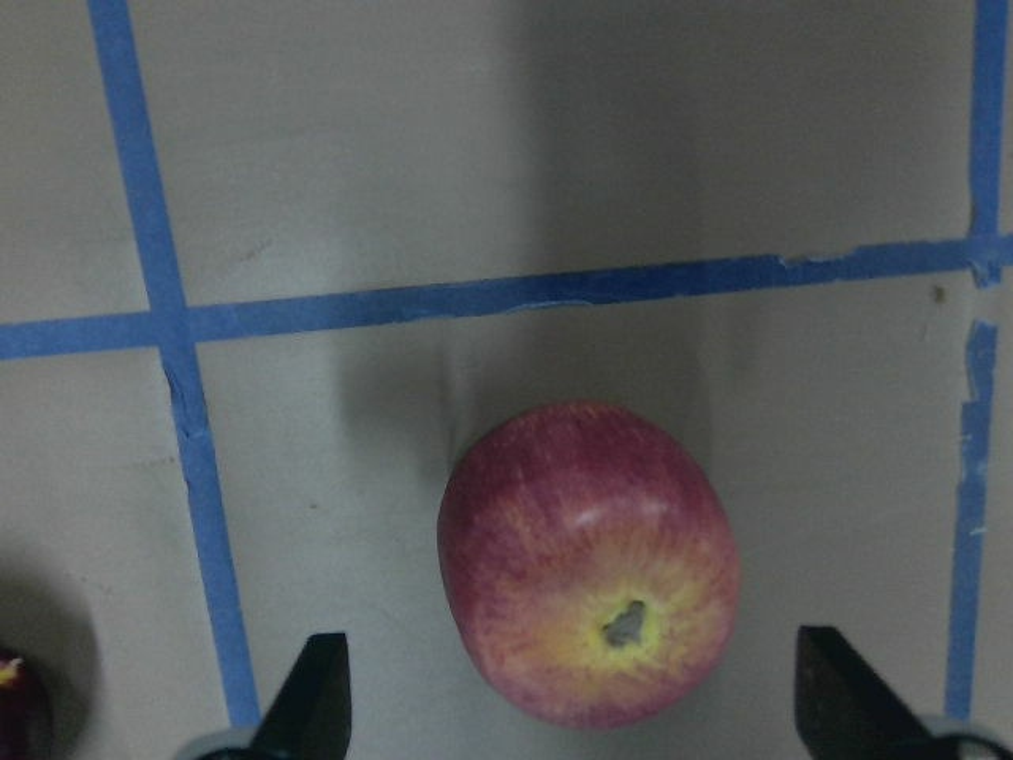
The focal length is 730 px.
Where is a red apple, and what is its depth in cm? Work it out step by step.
Position in the image: (589, 558)
Endpoints: (452, 614), (724, 513)
Span in the image = √((724 - 452)² + (614 - 513)²) = 290 px
Actual span ≈ 7.0 cm
Distance = focal length × actual span / span in the image = 730 × 7.0 / 290 = 17.6 cm
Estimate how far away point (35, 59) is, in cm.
18.7
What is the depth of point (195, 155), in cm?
19.5
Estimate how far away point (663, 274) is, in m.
0.21
